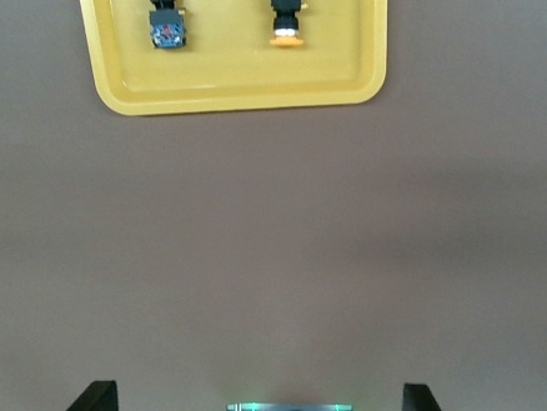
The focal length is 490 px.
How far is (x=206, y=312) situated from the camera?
2.280ft

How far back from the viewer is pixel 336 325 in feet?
2.29

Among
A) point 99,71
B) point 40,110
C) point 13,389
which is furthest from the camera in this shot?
point 13,389

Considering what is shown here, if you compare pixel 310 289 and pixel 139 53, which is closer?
pixel 139 53

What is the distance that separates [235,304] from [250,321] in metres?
0.04

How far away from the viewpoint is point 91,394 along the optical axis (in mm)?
139

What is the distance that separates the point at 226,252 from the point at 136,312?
162 mm

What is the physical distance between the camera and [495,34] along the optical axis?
56.6 centimetres

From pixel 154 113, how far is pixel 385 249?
349mm

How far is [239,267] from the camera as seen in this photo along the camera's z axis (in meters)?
0.67

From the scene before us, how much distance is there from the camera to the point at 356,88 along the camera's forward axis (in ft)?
1.86

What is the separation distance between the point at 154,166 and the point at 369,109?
0.919 feet

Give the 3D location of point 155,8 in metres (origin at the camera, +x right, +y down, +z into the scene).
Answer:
(-0.130, -0.217, 0.543)

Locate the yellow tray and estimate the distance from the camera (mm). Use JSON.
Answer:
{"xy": [234, 91], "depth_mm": 584}

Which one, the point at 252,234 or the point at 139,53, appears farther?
the point at 252,234

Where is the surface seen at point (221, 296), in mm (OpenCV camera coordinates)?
(-73, 129, 686)

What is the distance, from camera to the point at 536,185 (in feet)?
2.06

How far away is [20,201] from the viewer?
64.2 cm
